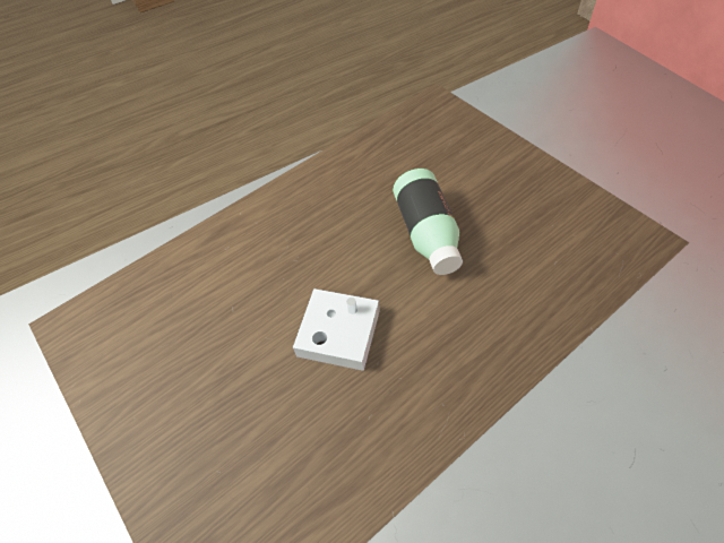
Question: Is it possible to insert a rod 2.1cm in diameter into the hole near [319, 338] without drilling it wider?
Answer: no

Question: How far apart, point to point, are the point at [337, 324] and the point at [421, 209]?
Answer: approximately 14.5cm

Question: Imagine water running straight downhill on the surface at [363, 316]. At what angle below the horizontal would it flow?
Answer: approximately 1 degree

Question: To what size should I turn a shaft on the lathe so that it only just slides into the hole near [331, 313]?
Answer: approximately 0.9cm

